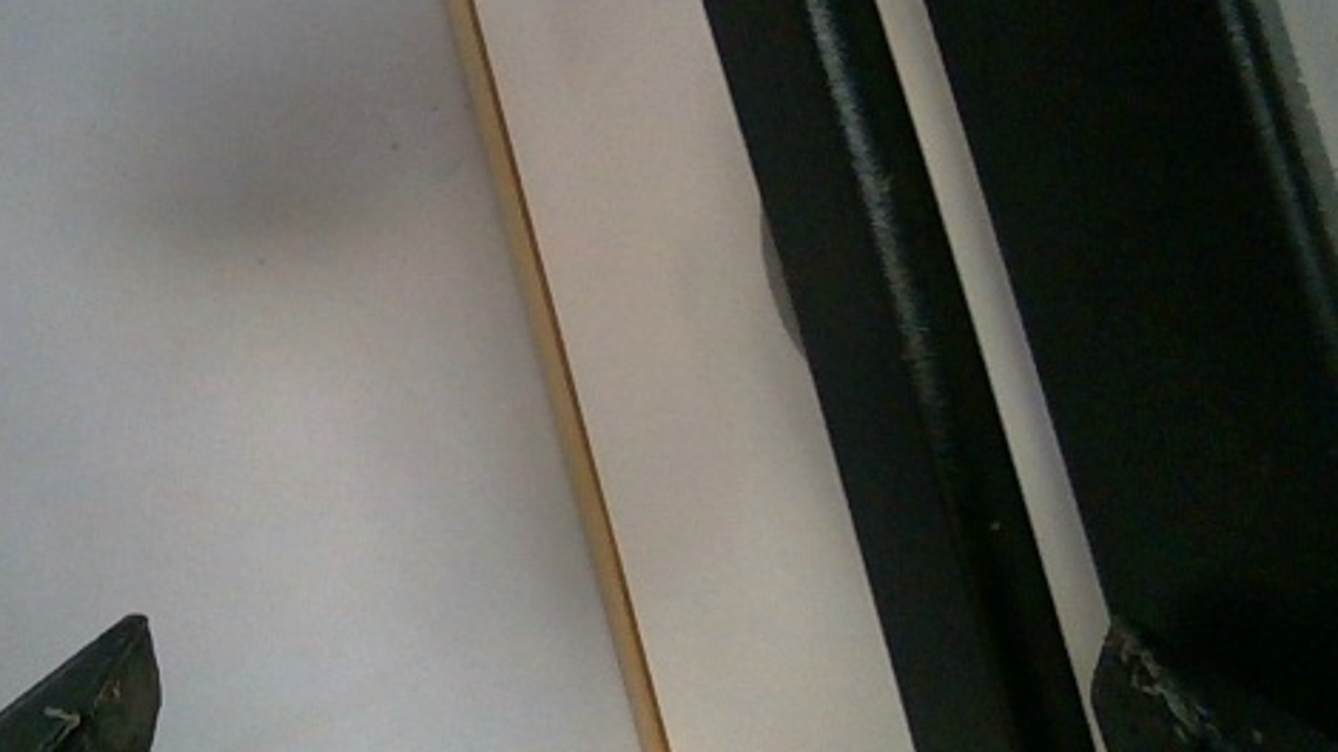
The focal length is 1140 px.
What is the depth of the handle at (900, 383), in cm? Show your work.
Physical size ≈ 1.3 cm
Edge pixels: (820, 406), (979, 361)
Size in pixels = √((979 - 820)² + (406 - 361)²) = 165 px
Distance from the camera = focal length · physical size / size in pixels = 1140 · 1.3 / 165 = 9.0 cm
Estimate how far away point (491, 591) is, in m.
0.233
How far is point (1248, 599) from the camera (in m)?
0.088
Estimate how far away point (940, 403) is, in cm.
8.0
